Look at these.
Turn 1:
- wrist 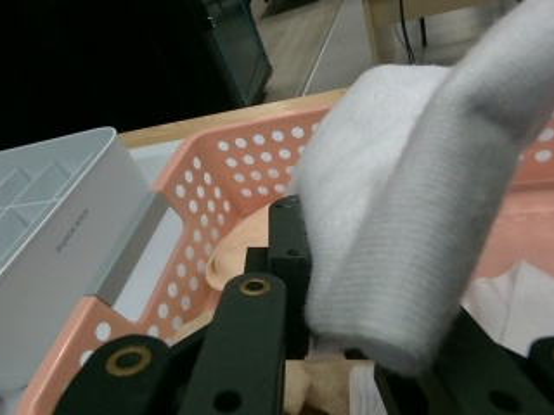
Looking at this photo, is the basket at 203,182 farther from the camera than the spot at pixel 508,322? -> yes
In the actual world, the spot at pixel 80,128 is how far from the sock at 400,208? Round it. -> 62 inches
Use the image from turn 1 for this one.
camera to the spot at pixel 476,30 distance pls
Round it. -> 73 inches
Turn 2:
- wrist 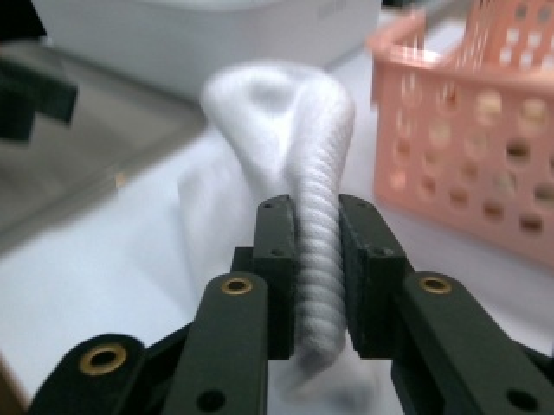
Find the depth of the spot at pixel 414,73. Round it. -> 6 inches
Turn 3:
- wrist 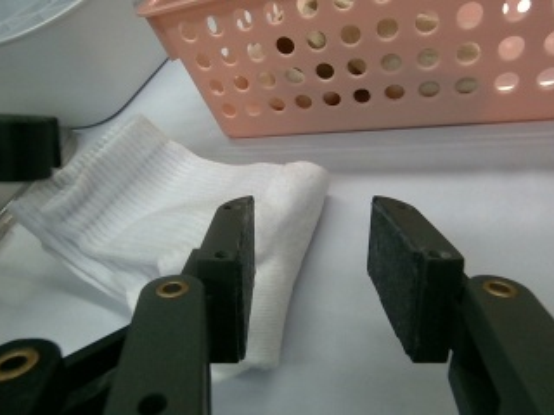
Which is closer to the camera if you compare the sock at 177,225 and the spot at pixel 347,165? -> the sock at 177,225
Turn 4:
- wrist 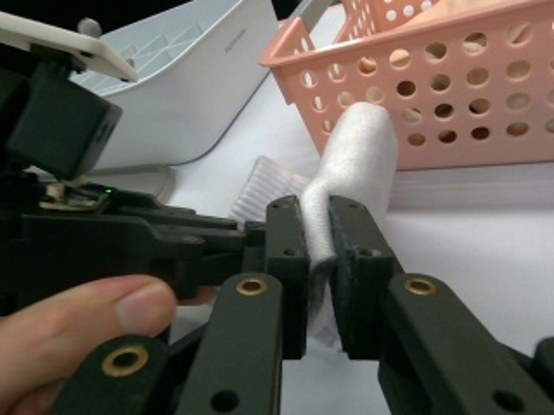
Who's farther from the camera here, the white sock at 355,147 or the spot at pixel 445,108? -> the spot at pixel 445,108
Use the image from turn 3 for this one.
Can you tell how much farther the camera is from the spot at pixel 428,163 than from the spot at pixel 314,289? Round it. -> 1 inch
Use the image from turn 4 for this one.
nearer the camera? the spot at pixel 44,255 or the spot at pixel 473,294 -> the spot at pixel 44,255
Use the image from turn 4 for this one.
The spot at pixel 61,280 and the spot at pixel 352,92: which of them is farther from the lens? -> the spot at pixel 352,92
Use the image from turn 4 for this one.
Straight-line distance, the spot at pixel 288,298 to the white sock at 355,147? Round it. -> 3 inches
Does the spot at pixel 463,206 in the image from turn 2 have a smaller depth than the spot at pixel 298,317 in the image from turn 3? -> no
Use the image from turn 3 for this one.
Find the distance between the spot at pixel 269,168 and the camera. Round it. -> 7 inches
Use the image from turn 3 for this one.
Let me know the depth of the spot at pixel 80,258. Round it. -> 7 inches
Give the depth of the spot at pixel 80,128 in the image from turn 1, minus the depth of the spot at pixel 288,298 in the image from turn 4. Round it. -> 53 inches
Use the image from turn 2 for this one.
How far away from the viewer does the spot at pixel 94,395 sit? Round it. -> 2 inches
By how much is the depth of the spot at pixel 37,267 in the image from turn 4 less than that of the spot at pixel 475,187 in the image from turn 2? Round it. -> 2 inches
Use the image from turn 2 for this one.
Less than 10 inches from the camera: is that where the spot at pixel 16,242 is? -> yes
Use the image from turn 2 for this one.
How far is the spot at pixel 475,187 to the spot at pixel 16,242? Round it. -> 9 inches
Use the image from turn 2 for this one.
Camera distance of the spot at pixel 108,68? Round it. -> 14 inches
